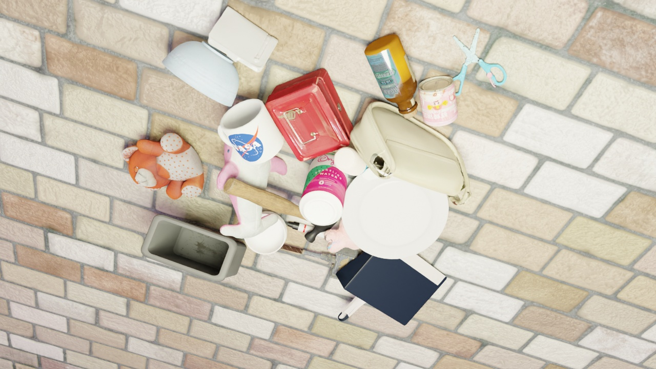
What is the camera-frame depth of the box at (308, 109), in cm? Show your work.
Edge pixels: (292, 79), (326, 153)
True size across the view ≈ 16.4 cm
Size in the image = √((326 - 292)² + (153 - 79)²) = 81 px
Focal length ≈ 470 px
Depth = focal length × true size / size in the image = 470 × 16.4 / 81 = 95.2 cm
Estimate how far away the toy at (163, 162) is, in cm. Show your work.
Edge pixels: (128, 165), (202, 166)
True size across the view ≈ 17.0 cm
Size in the image = √((202 - 128)² + (166 - 165)²) = 74 px
Depth = focal length × true size / size in the image = 470 × 17.0 / 74 = 108.0 cm
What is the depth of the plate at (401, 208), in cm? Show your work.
Edge pixels: (344, 197), (443, 230)
True size across the view ≈ 23.5 cm
Size in the image = √((443 - 344)² + (230 - 197)²) = 104 px
Depth = focal length × true size / size in the image = 470 × 23.5 / 104 = 106.2 cm
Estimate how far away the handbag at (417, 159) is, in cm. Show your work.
Edge pixels: (353, 128), (470, 193)
True size across the view ≈ 26.7 cm
Size in the image = √((470 - 353)² + (193 - 128)²) = 134 px
Depth = focal length × true size / size in the image = 470 × 26.7 / 134 = 93.6 cm
